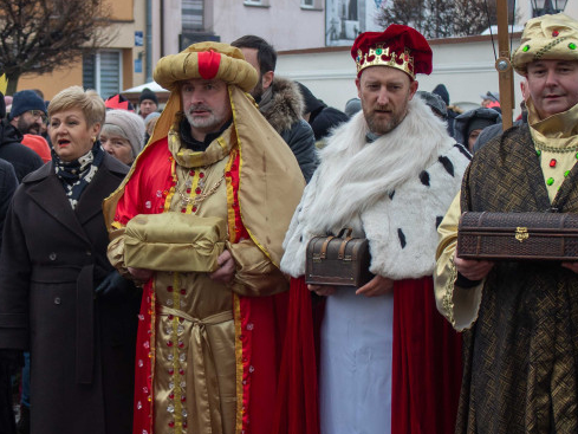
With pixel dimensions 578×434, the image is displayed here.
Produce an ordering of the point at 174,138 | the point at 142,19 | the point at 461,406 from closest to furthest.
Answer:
the point at 461,406, the point at 174,138, the point at 142,19

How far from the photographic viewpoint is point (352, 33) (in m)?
41.2

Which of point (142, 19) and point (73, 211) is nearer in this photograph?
point (73, 211)

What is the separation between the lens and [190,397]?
521 cm

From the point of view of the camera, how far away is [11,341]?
18.0 feet

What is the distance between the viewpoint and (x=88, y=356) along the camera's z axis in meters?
5.47

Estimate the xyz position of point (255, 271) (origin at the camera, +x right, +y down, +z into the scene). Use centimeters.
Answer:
(-13, 21, 508)

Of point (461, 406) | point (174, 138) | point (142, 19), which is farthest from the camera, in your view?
point (142, 19)

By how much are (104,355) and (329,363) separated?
1138 mm

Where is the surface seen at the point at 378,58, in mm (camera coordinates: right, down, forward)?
(329, -581, 4821)

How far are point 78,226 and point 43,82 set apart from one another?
81.3ft

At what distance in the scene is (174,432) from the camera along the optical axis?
17.2 ft

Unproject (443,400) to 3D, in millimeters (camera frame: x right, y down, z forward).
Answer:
(554, 657, 4756)

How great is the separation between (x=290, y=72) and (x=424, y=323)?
23.0 meters

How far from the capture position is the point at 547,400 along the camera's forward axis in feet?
13.7

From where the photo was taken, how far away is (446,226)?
14.8 feet

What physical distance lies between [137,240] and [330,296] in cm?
81

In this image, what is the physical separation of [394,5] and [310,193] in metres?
32.5

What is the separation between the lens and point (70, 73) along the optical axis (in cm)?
3051

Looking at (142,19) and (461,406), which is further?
(142,19)

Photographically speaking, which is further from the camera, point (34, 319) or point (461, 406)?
point (34, 319)

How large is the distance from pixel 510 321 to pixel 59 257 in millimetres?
2133

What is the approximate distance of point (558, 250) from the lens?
400 centimetres
